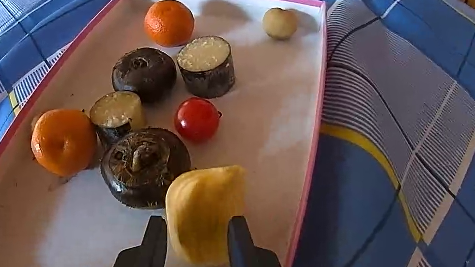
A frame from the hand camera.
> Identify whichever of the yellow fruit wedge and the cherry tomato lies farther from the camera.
The cherry tomato is the farther one.
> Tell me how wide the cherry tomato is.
The cherry tomato: about 2.5 cm.
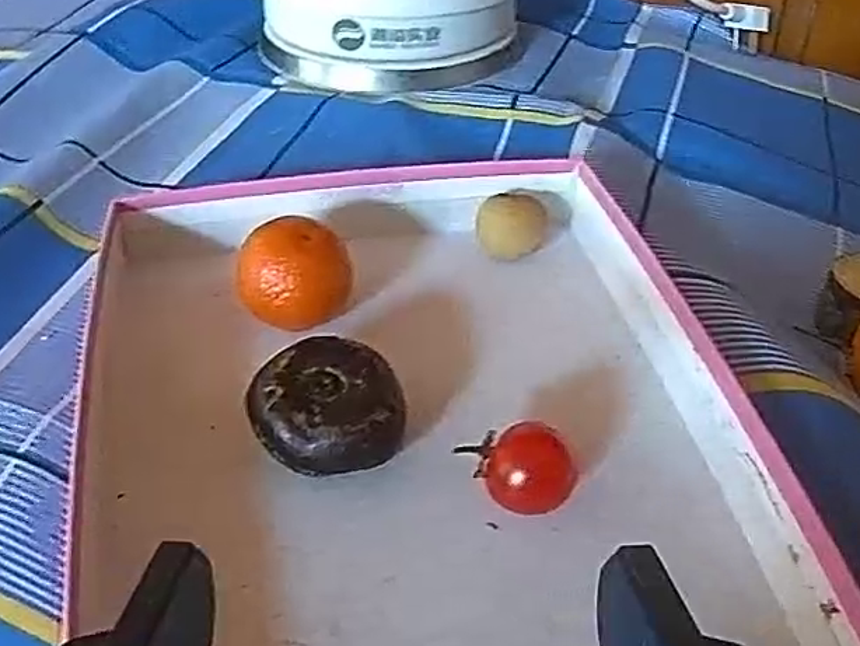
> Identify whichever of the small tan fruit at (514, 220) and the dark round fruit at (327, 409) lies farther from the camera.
The small tan fruit is the farther one.
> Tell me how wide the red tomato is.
The red tomato: about 2.4 cm.
